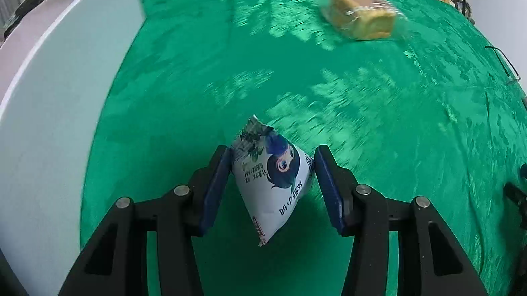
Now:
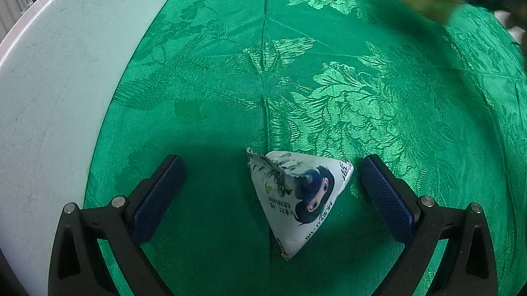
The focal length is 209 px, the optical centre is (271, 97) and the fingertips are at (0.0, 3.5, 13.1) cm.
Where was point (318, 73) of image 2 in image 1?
[272, 106]
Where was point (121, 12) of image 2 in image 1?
[97, 49]
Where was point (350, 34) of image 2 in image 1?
[307, 63]
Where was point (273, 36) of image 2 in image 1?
[233, 69]
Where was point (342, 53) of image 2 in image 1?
[297, 84]
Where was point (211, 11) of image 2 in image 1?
[179, 43]
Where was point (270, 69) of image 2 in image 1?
[229, 104]
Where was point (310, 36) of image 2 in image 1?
[268, 67]
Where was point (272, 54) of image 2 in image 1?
[231, 89]
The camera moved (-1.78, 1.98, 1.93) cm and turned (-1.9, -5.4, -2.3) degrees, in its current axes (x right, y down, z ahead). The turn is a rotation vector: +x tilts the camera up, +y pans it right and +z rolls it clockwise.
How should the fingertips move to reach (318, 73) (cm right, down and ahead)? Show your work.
In image 1: (272, 106)
Lens distortion: small
Without the rotation = (272, 106) rotated by (1.9, 5.4, 2.3) degrees = (292, 100)
Disparity in y = 100 − 73 = 27 px
Pixels from centre = 100 − 97 = 3 px
Depth = (focal length × move down − pixels from centre × move ahead) / disparity = (209 × 1.98 − 3 × 1.93) / 27 = (413.82 − 5.79) / 27 = 408.03 / 27 = 15.1 cm
Right of the camera = (x − centre x) × depth / focal length = (318 − 271) × 15.1 / 209 = 3.4 cm
Down from the camera = (y − centre y) × depth / focal length = (73 − 97) × 15.1 / 209 = -1.7 cm
From the fingertips = (right, down, depth) − fingertips = (3.4, -1.7, 15.1) − (0.0, 3.5, 13.1) = (3.4, -5.2, 2.0) cm
Would closing now pinch that exact spot? no
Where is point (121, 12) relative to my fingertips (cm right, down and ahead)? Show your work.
In image 1: (97, 49)
Lens distortion: too large to triangulate
Depth ≈ 14.0 cm
Right of the camera ≈ -13.6 cm
Down from the camera ≈ -7.6 cm
From the fingertips = (right, down, depth) − fingertips = (-13.6, -7.6, 14.0) − (0.0, 3.5, 13.1) = (-13.6, -11.1, 0.9) cm
Would closing now pinch that exact spot? no
